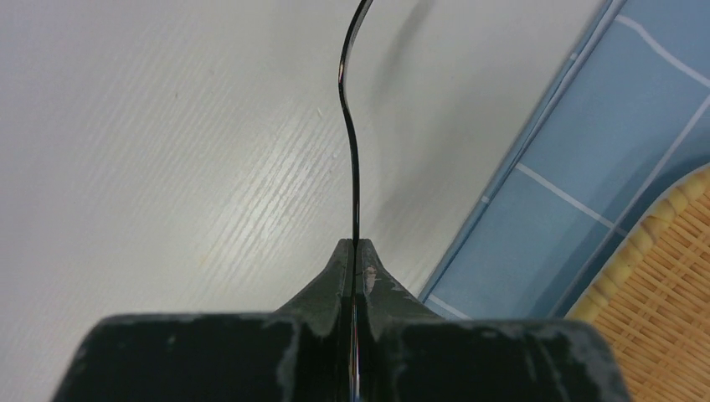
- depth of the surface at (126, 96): 8 inches
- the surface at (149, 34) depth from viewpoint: 7 inches
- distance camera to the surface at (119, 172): 8 inches
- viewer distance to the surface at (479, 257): 8 inches
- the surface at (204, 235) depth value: 8 inches
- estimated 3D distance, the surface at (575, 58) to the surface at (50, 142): 11 inches
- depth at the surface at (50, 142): 8 inches
